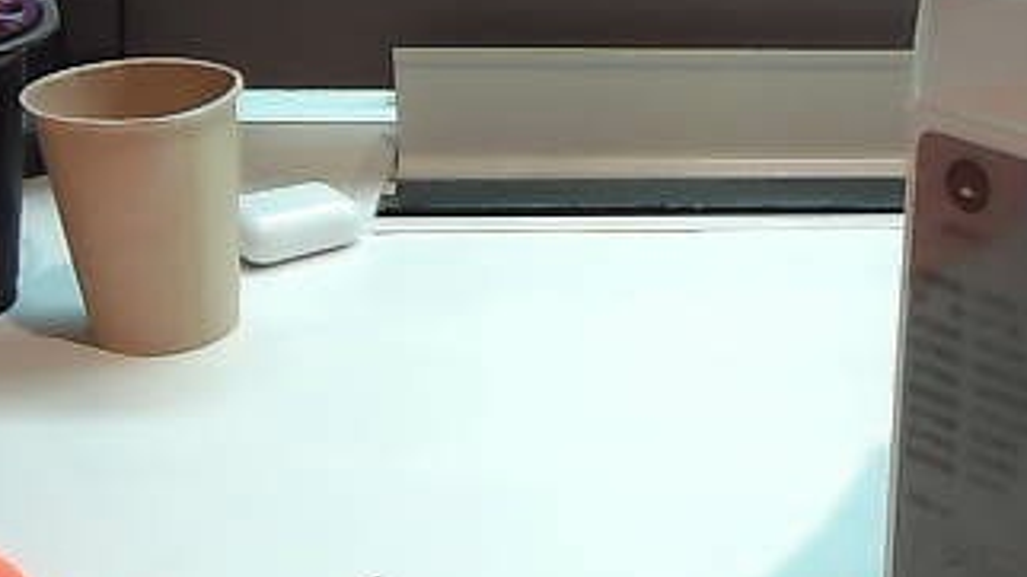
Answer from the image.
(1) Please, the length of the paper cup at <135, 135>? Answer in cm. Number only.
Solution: 11.0
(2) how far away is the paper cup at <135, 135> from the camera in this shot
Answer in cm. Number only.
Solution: 48.8
